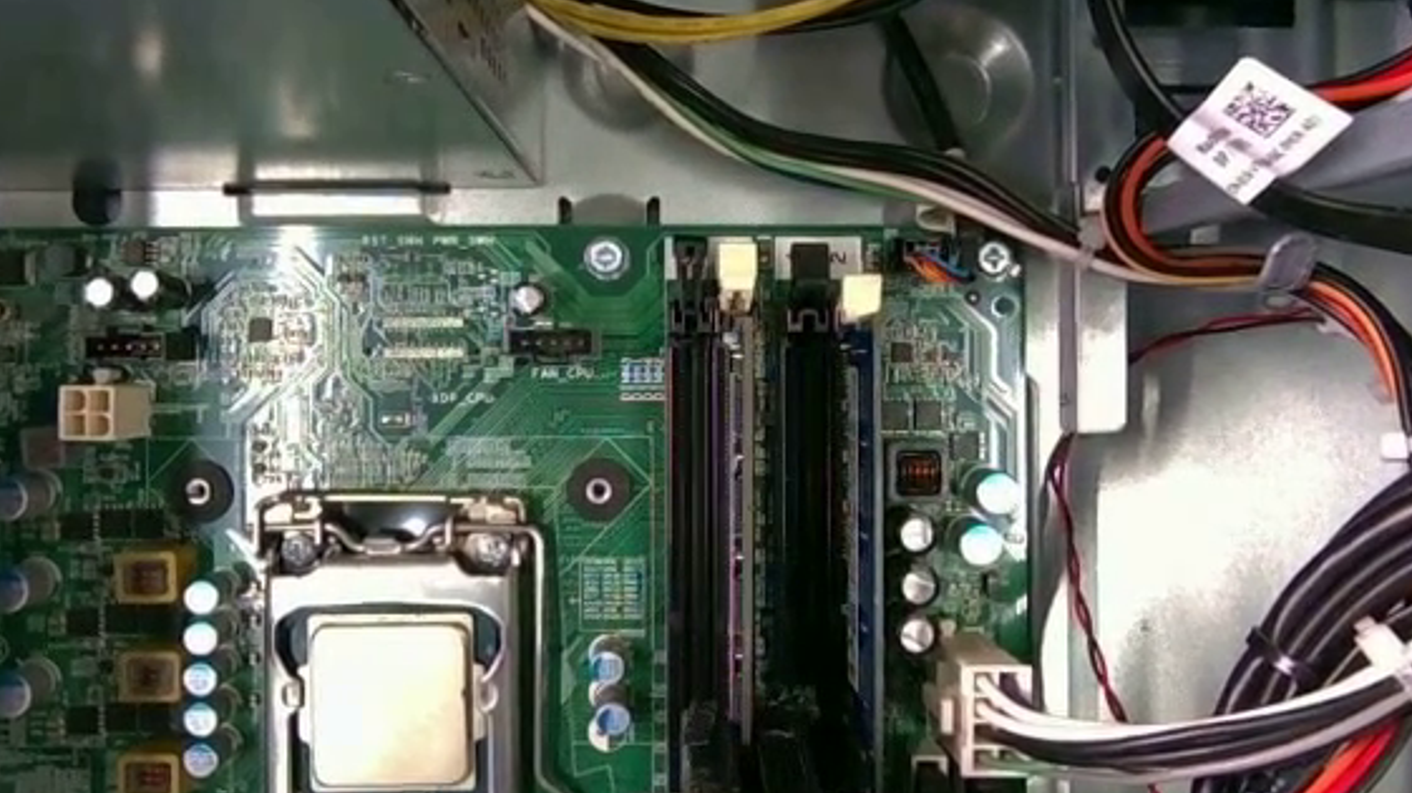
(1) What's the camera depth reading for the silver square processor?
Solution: 0.181 m
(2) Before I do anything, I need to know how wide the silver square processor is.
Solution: 0.030 m
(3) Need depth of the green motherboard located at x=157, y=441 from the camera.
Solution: 0.187 m
